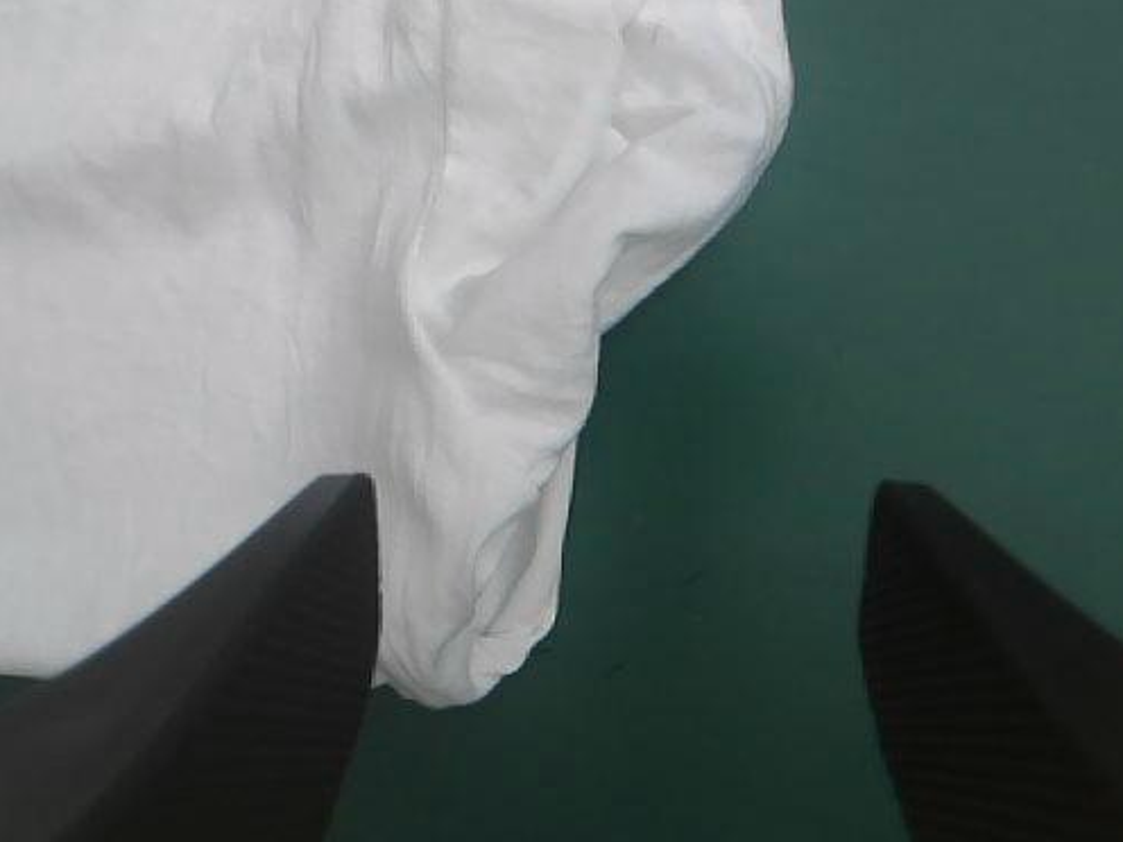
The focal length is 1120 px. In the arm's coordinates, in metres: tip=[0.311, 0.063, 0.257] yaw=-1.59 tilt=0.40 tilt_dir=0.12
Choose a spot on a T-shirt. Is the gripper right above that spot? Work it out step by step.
T-shirt: pixel (318, 96)
Spot straight below the gripper: (646, 404)
Gap right in the picture ~ -0.087 m
Gap up in the picture ~ 0.079 m
Picture right, in the arm's axes = (cos(yaw), sin(yaw)) = (cos(-1.59), sin(-1.59)) = (-0.019, -1.000)
Picture up, in the arm's axes = (-sin(yaw), cos(yaw)) = (1.000, -0.019)
Move = gap right * picture right + gap up * picture up = -0.087 * (-0.019, -1.000) + 0.079 * (1.000, -0.019) = (0.081, 0.085) m
New position = tip + move = (0.311, 0.063) + (0.081, 0.085) = (0.392, 0.148) m
Distance to move = sqrt(0.081**2 + 0.085**2) = 0.117 m
Lined up (within 0.02 m)? 0.117 >= 0.02, so no
